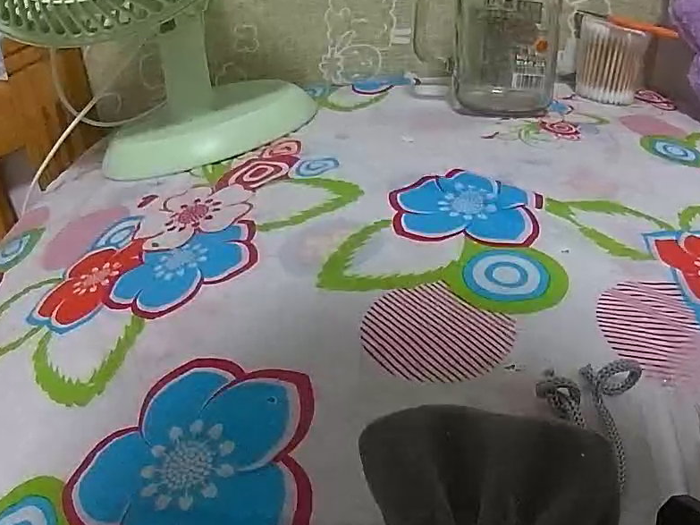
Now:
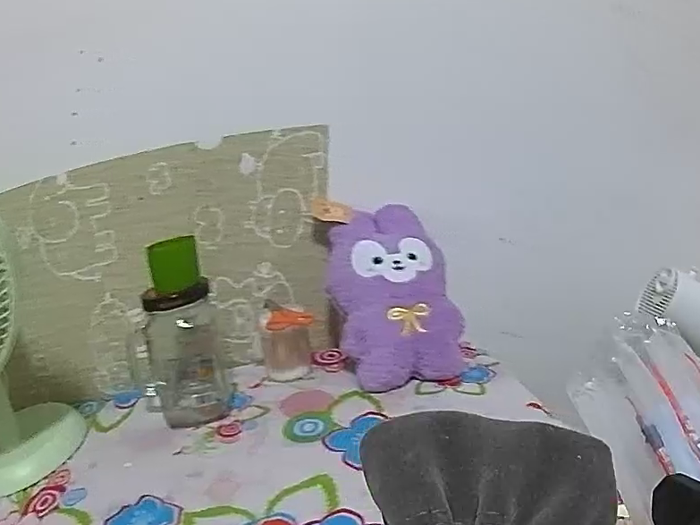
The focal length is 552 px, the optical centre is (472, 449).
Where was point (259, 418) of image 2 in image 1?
[598, 126]
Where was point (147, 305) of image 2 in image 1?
out of view
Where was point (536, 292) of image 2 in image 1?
out of view
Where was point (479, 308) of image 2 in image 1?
out of view
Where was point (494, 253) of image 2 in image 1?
out of view
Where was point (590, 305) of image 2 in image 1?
out of view
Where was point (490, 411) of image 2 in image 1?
out of view
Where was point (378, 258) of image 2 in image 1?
out of view
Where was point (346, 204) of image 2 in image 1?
out of view
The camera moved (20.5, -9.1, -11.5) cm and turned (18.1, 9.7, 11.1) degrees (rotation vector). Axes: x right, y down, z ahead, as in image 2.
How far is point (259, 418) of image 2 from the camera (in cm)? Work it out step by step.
Match in image 1: (598, 126)
Lens distortion: too large to triangulate
Depth ≈ 52.6 cm
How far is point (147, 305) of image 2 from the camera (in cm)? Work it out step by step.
Match in image 1: out of view, so can't triangulate
Depth ≈ 44.1 cm
